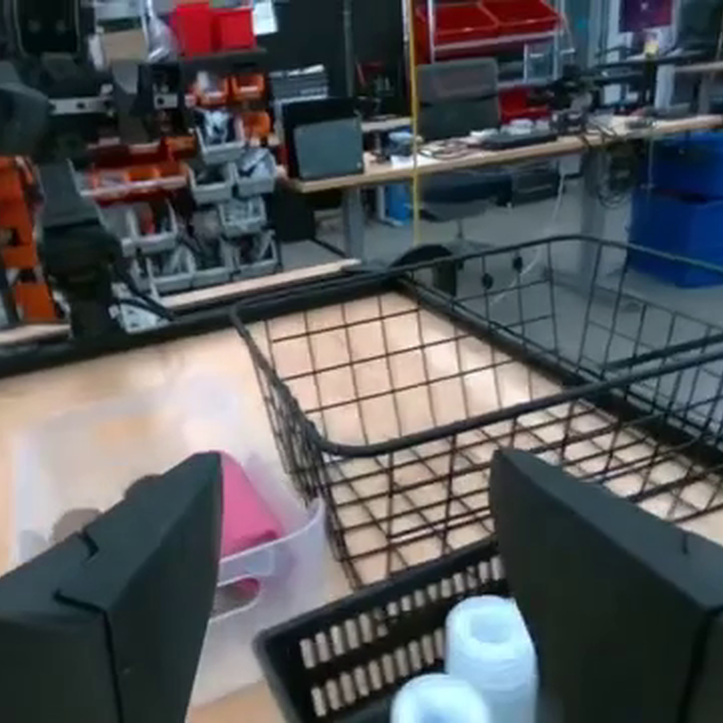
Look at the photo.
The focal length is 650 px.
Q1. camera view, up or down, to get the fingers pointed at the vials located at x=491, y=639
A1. down

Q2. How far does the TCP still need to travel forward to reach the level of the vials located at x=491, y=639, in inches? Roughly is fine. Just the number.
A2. 4

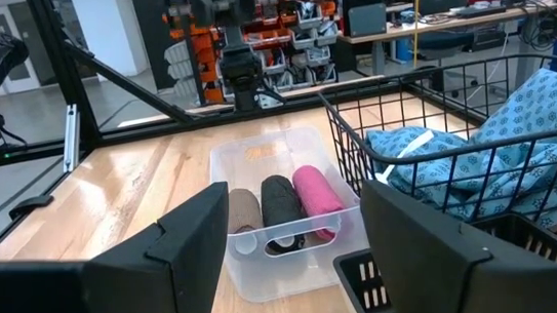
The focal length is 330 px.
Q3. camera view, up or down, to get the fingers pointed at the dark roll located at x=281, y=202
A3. down

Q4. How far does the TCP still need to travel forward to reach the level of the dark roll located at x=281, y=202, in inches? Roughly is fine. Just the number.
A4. 8

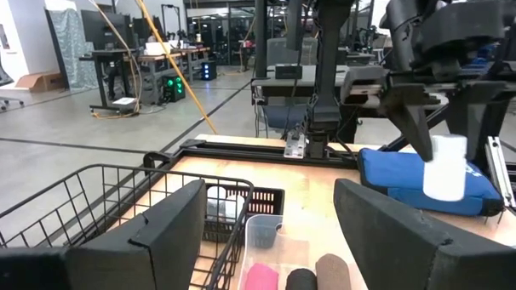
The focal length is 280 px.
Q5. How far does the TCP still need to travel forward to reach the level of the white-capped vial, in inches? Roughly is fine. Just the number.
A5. 6

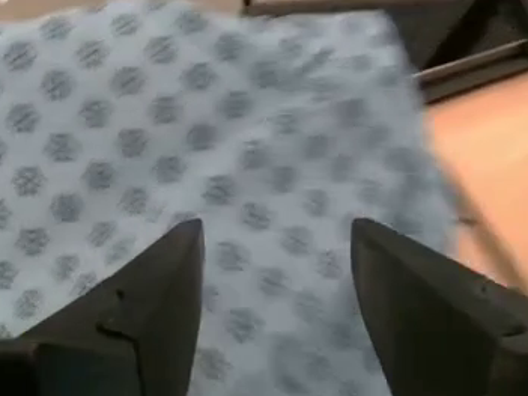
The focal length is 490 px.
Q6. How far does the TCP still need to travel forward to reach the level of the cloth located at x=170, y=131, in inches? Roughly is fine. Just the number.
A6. 3

